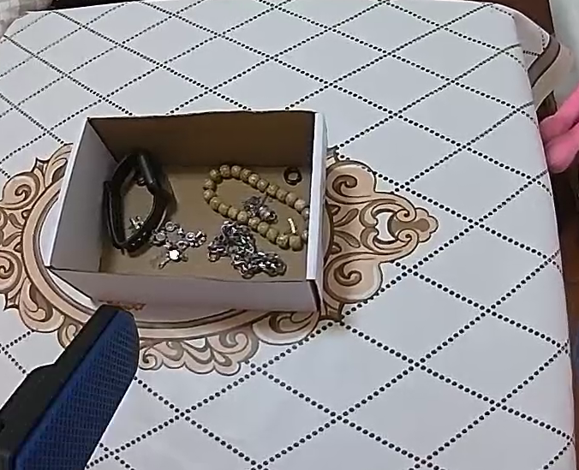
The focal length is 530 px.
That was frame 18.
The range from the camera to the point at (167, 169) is 42 cm.
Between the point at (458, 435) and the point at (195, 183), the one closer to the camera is the point at (458, 435).
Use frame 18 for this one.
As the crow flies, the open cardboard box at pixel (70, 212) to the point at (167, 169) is 10 cm.
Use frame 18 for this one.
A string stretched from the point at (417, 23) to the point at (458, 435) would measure 36 cm.
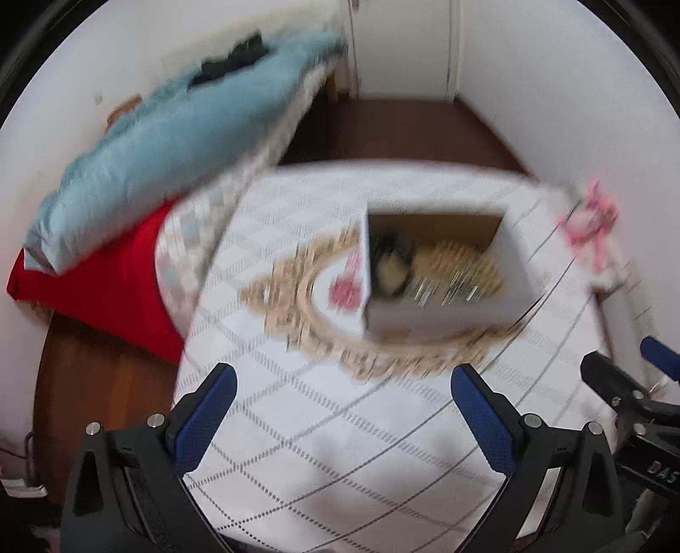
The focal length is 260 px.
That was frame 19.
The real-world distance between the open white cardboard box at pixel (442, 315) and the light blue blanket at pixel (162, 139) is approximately 50 cm.
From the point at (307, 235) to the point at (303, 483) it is 30 cm.
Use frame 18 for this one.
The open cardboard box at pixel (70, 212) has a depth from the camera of 35 cm.
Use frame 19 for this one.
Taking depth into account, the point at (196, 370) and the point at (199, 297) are 10 cm apart.
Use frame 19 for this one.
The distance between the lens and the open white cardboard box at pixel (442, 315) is 23 cm.
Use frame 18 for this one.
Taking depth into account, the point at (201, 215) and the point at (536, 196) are 26 cm apart.
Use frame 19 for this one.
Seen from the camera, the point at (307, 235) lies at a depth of 35 cm.
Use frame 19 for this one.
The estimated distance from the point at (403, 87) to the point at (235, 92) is 193 cm.
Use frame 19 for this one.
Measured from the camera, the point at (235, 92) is 43 cm away.
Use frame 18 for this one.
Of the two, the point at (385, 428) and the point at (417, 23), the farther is the point at (417, 23).
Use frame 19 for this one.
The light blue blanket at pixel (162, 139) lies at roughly 32 cm from the camera.
